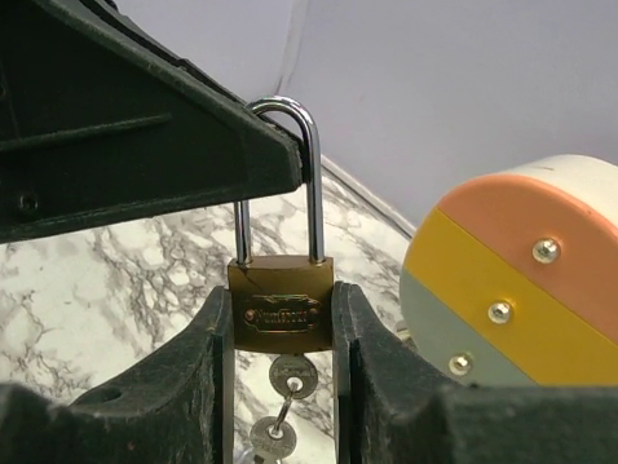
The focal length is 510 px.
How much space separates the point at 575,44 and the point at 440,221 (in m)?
0.288

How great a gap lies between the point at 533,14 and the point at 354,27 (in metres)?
0.281

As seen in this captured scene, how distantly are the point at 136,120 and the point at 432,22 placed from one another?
661 millimetres

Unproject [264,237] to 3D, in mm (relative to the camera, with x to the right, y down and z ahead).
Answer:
(-58, 7, 672)

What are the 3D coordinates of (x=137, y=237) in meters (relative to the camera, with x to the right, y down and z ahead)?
(-0.203, 0.006, 0.604)

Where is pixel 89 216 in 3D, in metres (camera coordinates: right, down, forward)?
(-0.058, -0.004, 0.136)

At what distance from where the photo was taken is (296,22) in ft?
2.872

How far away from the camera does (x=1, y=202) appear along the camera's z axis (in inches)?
5.13

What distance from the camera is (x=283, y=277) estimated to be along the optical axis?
141mm

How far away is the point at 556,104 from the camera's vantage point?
61.0 cm

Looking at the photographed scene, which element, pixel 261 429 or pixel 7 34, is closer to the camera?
pixel 7 34

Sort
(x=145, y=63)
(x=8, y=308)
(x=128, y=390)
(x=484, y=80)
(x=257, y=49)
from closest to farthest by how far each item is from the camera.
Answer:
1. (x=128, y=390)
2. (x=145, y=63)
3. (x=8, y=308)
4. (x=484, y=80)
5. (x=257, y=49)

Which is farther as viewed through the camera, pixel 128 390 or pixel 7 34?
pixel 7 34

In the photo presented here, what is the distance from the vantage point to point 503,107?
2.159 feet

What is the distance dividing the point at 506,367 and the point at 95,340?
0.387 metres

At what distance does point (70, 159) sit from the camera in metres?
0.137

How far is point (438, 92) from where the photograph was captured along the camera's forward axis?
0.718 m

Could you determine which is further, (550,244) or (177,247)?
(177,247)

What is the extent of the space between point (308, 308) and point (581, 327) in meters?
0.362

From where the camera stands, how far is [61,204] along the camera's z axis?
0.455 ft

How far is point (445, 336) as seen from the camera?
0.518 meters

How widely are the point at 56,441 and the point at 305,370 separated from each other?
0.115 meters

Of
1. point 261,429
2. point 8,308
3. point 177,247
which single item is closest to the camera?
point 261,429
